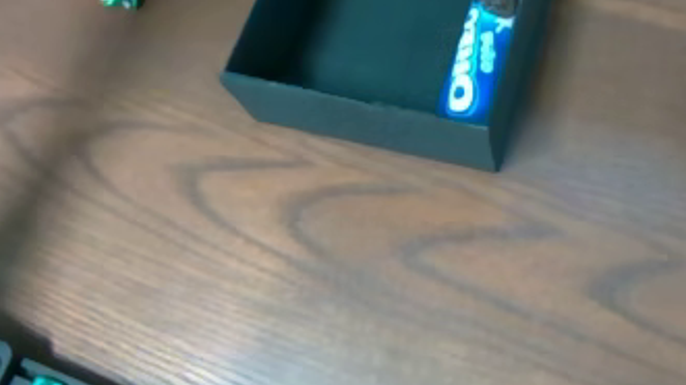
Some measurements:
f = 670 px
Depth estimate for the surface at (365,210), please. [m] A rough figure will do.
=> 0.51 metres
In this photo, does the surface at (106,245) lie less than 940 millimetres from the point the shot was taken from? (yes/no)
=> yes
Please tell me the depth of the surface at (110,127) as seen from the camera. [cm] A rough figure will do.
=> 60 centimetres
